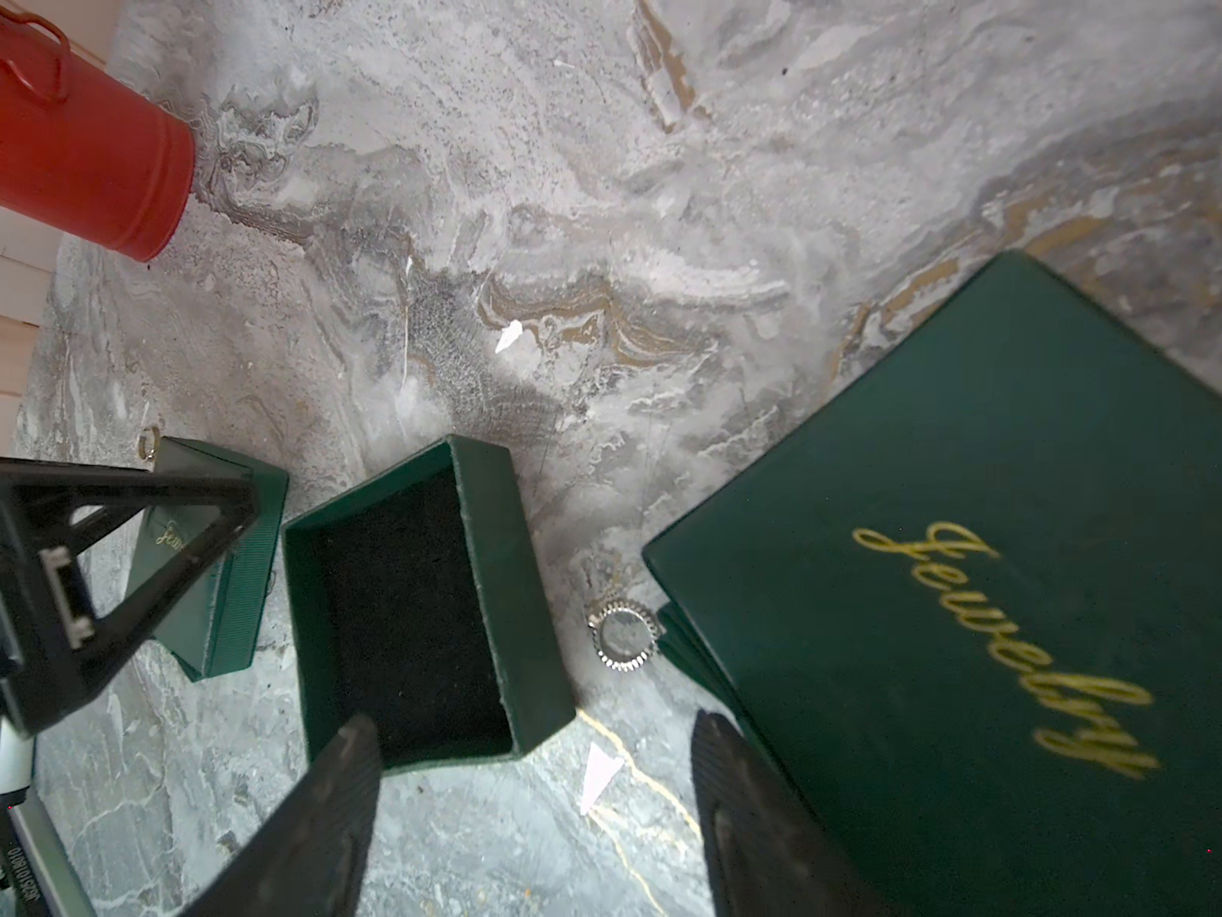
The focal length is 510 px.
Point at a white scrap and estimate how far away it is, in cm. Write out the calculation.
Pixel: (599, 781)
Edges: (578, 804), (607, 754)
Apparent size = sqrt((607 - 578)^2 + (804 - 754)^2) = 58 px
Physical size: about 1.7 cm
Distance = focal length * physical size / apparent size = 510 * 1.7 / 58 = 14.9 cm
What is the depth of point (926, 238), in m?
0.123
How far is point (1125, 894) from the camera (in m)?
0.072
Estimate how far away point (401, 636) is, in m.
0.181
